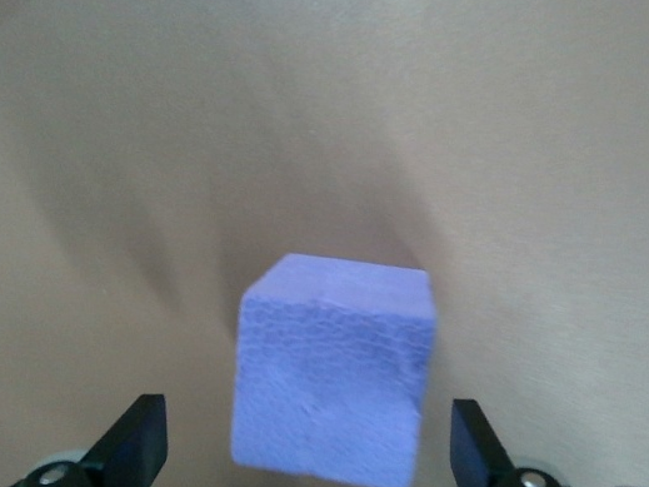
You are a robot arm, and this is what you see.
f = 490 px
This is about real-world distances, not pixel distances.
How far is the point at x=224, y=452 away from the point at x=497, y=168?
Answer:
17.5 centimeters
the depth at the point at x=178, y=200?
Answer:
20.9 centimeters
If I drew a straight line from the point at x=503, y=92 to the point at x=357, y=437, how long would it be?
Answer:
13.5 centimeters
